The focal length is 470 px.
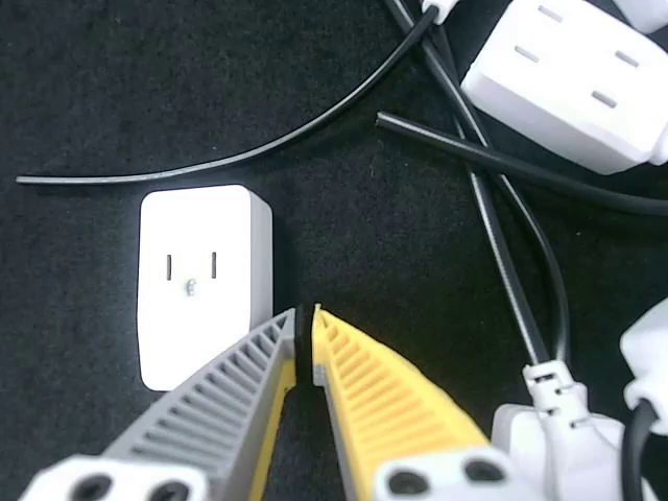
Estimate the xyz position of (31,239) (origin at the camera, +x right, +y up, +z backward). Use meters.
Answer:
(-0.083, 0.002, -0.136)

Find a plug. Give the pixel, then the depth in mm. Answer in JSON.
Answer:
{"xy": [554, 418], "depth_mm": 105}

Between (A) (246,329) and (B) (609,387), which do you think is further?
(B) (609,387)

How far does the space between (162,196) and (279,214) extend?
3.4 centimetres

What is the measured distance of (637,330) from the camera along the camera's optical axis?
0.120 meters

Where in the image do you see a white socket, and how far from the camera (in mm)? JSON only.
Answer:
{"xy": [204, 282], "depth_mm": 109}

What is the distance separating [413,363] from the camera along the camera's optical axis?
12.9 cm

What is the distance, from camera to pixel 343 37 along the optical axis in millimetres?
137

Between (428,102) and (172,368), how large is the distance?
0.097 m

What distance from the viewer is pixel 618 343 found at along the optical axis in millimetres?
128

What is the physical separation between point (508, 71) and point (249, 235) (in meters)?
0.075

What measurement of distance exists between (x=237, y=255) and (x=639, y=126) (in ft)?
0.327

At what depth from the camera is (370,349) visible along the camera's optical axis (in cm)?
10.7

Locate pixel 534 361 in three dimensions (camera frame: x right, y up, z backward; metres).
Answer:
(0.051, -0.028, -0.114)

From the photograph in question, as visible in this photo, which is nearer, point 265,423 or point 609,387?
point 265,423

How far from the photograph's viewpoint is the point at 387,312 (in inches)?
5.14

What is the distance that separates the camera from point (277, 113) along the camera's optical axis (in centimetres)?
13.6

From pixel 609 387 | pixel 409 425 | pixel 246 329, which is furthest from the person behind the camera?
pixel 609 387

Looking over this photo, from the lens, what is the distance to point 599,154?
0.120 meters
